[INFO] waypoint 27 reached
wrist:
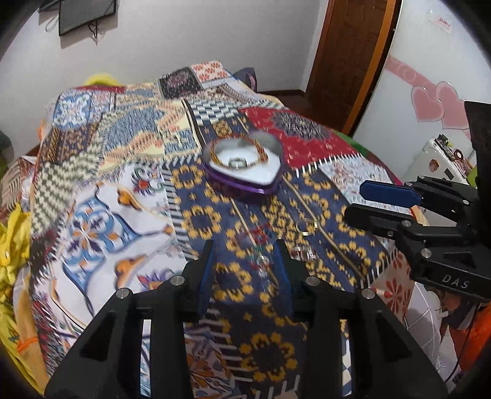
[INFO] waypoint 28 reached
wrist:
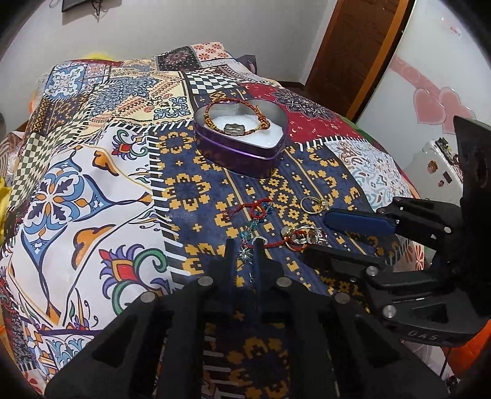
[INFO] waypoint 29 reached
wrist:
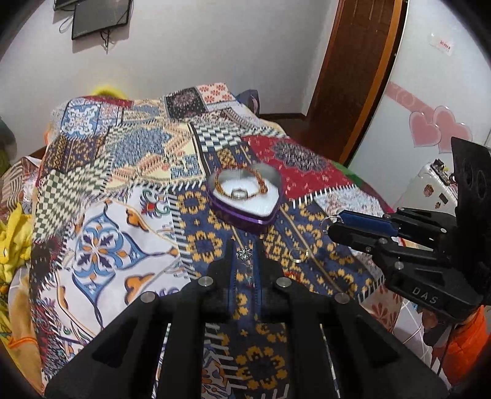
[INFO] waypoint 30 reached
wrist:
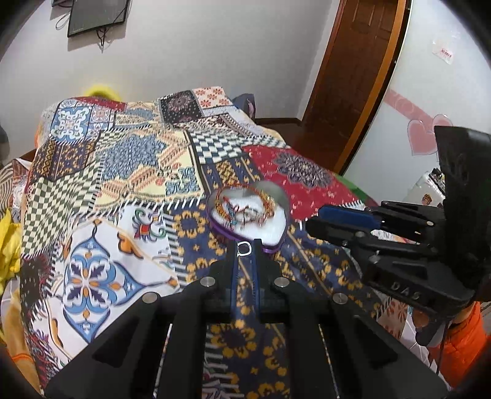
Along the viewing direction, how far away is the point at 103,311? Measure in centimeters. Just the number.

10.2

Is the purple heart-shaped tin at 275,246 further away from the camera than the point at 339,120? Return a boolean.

false

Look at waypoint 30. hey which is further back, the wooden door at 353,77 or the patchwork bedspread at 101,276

wooden door

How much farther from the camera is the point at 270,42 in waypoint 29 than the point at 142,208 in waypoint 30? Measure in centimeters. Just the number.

102.0

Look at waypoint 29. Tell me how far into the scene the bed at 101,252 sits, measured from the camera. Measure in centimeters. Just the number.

14.4

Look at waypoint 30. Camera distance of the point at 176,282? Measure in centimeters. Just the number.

16.5

